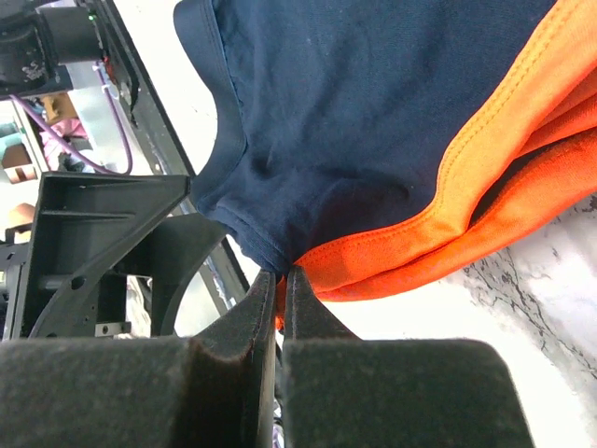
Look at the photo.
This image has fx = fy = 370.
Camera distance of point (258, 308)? 97 mm
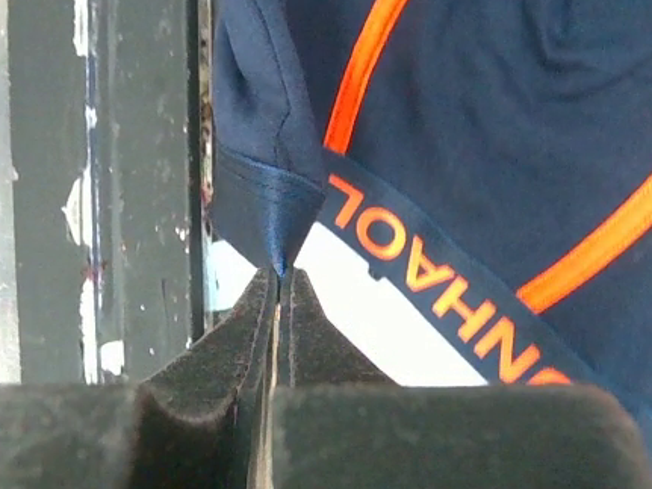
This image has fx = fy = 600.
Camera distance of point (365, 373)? 84 mm
